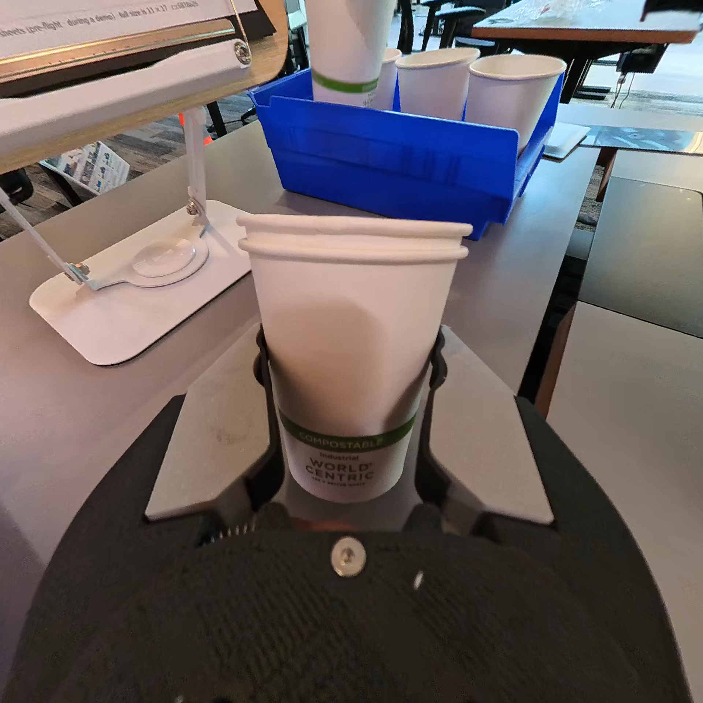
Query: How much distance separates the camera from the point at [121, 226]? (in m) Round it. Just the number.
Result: 0.37
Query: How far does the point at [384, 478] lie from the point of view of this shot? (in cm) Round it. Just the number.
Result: 14
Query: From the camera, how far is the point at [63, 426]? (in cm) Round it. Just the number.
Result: 21
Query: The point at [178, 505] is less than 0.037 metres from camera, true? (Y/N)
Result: N.
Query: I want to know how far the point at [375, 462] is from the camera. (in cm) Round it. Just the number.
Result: 13
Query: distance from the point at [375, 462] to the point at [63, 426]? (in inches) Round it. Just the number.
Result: 9
